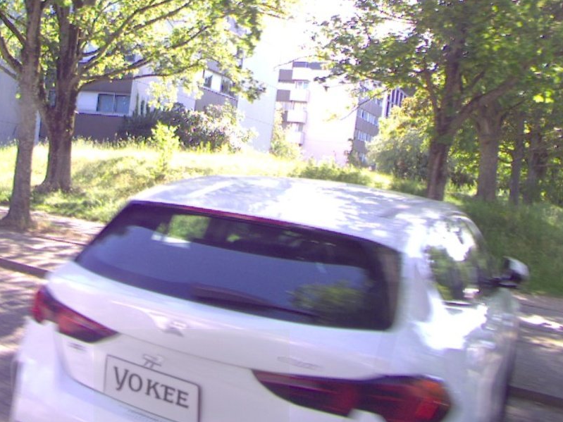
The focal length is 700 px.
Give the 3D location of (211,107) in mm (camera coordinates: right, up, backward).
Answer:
(-4298, 6073, -42010)

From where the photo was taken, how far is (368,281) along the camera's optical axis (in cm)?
237

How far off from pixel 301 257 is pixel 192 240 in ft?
1.55

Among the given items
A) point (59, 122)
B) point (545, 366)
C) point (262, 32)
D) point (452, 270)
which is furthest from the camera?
point (59, 122)

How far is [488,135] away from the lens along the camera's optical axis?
21281 mm

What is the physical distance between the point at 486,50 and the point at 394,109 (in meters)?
27.2

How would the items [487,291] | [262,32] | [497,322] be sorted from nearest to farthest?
[497,322] → [487,291] → [262,32]

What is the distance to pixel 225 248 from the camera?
2616 mm

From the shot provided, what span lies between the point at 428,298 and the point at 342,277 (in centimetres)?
31

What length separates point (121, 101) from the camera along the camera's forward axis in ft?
128

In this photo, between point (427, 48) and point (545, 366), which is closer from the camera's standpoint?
point (545, 366)

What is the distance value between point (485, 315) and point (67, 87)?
48.9 feet

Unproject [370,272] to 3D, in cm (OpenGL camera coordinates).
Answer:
(29, -19, -244)

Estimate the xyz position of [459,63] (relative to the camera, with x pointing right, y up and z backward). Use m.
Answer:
(3.02, 2.48, -12.71)

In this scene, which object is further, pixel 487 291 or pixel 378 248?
pixel 487 291

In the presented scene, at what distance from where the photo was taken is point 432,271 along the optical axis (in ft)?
8.66

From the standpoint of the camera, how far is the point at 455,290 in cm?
308

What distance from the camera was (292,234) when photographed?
252 cm

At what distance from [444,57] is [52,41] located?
36.7 feet

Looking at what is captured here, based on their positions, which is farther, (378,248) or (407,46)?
(407,46)

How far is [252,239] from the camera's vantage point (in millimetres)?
2561

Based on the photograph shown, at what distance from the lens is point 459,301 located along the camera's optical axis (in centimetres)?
305

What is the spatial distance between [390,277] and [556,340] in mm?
6422
